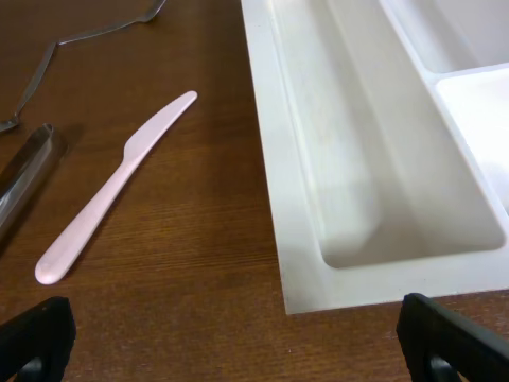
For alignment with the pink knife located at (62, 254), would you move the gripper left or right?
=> left
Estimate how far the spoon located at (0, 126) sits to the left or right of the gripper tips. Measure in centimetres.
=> 20.7cm to the left
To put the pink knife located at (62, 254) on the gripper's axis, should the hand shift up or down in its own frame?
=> down
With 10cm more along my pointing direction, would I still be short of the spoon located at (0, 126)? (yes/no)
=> yes
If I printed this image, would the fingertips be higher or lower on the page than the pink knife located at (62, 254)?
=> lower
